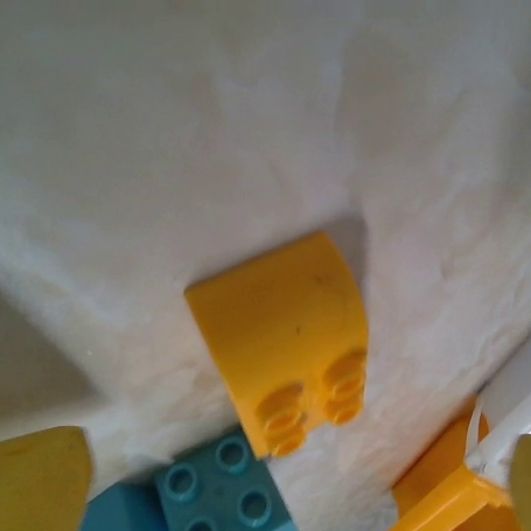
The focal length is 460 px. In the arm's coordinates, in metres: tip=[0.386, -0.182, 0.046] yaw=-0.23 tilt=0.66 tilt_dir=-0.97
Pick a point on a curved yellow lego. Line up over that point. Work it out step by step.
Curved yellow lego: pixel (281, 340)
Going straight down, the gripper lands at: (282, 421)
Gap right in the picture ≈ 0.005 m
Gap up in the picture ≈ 0.017 m
Picture right, in the arm's axes = (cos(yaw), sin(yaw)) = (cos(-0.23), sin(-0.23)) = (0.974, -0.228)
Picture up, in the arm's axes = (-sin(yaw), cos(yaw)) = (0.228, 0.974)
Move = gap right * picture right + gap up * picture up = 0.005 * (0.974, -0.228) + 0.017 * (0.228, 0.974) = (0.009, 0.015) m
Goal = tip + move = (0.386, -0.182) + (0.009, 0.015) = (0.395, -0.167) m
Length of the move = sqrt(0.009^2 + 0.015^2) = 0.017 m
Lined up before moving (within 0.02 m)? 0.017 < 0.02, so yes
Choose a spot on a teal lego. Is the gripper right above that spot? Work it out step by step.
Teal lego: pixel (215, 498)
Going straight down, the gripper lands at: (282, 421)
Gap right in the picture ≈ -0.019 m
Gap up in the picture ≈ -0.045 m
Picture right, in the arm's axes = (cos(yaw), sin(yaw)) = (cos(-0.23), sin(-0.23)) = (0.974, -0.228)
Picture up, in the arm's axes = (-sin(yaw), cos(yaw)) = (0.228, 0.974)
Move = gap right * picture right + gap up * picture up = -0.019 * (0.974, -0.228) + (-0.045) * (0.228, 0.974) = (-0.029, -0.039) m
Goal = tip + move = (0.386, -0.182) + (-0.029, -0.039) = (0.357, -0.221) m
Length of the move = sqrt((-0.029)^2 + (-0.039)^2) = 0.049 m
Lined up (within 0.02 m)? 0.049 >= 0.02, so no
